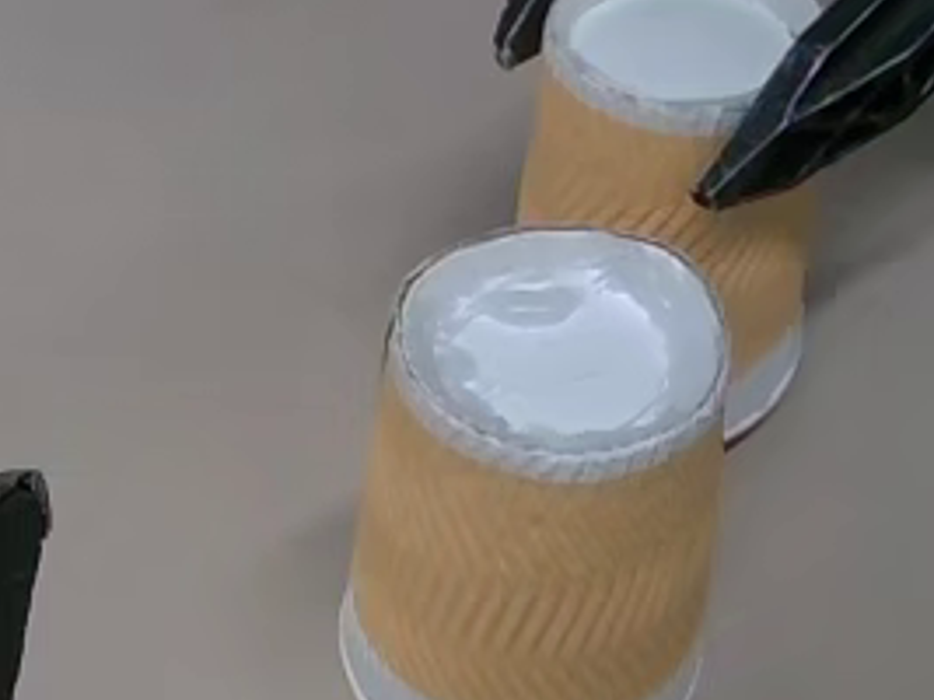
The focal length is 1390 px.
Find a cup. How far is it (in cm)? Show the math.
Location: (533, 568)
Edges: (365, 485), (715, 534)
Span in the image = √((715 − 365)² + (534 − 485)²) = 353 px
Real span ≈ 5.7 cm
Depth = focal length × real span / span in the image = 1390 × 5.7 / 353 = 22.4 cm
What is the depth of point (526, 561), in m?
0.209
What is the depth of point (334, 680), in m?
0.264
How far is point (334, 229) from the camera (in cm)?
34.7
